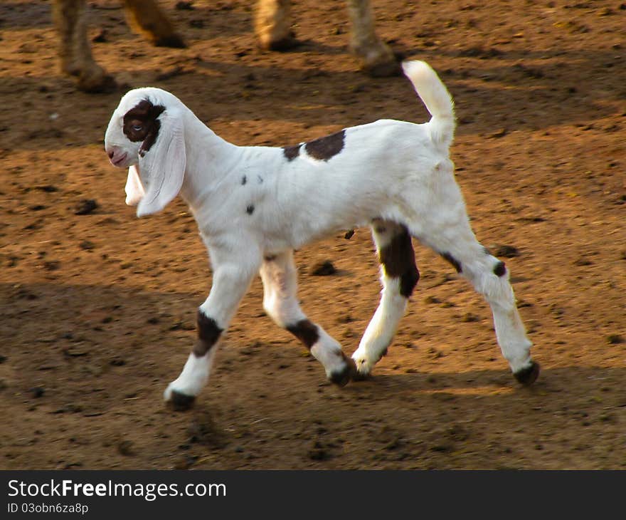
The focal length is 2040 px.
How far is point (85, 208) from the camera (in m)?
16.36
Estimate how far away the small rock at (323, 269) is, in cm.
1446.1
